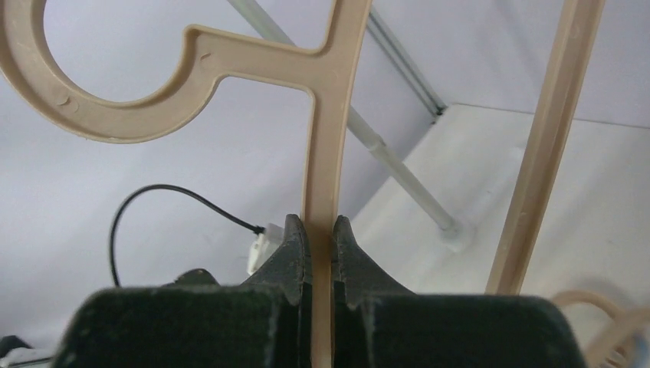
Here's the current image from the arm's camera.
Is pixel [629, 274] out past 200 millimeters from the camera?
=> yes
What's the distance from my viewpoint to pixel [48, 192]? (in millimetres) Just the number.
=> 616
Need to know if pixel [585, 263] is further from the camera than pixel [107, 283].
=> no
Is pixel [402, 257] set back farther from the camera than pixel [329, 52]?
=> yes
